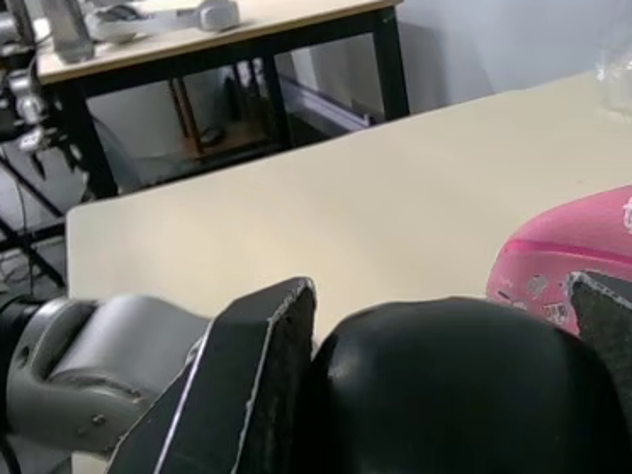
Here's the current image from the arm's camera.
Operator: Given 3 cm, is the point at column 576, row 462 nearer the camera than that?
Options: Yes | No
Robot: No
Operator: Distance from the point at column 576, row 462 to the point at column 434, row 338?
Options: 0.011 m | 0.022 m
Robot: 0.022 m
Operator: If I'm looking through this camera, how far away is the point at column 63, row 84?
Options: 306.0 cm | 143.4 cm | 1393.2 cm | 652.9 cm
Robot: 143.4 cm
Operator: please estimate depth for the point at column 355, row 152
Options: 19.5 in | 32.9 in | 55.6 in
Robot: 32.9 in
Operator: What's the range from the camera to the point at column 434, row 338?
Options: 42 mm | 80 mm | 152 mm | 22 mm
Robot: 80 mm
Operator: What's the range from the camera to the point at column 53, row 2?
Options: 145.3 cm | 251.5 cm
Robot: 145.3 cm
